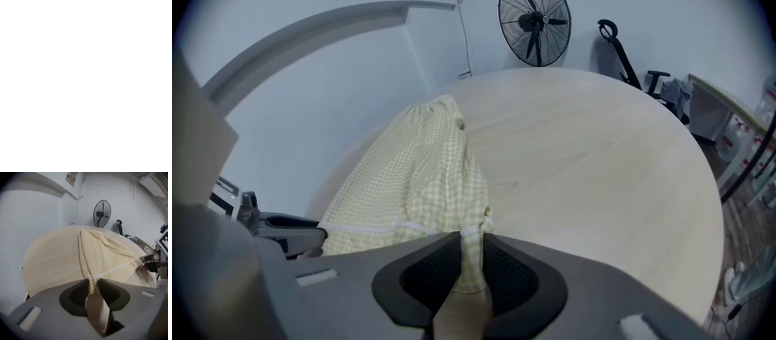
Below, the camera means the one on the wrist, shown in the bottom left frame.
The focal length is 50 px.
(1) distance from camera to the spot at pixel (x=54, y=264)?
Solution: 146 millimetres
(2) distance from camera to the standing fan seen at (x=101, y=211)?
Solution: 955 millimetres
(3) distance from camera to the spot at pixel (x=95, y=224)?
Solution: 1082 millimetres
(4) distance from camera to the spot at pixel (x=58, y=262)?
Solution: 153 millimetres
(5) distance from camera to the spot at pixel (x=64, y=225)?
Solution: 1154 millimetres
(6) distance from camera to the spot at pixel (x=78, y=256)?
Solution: 178 millimetres
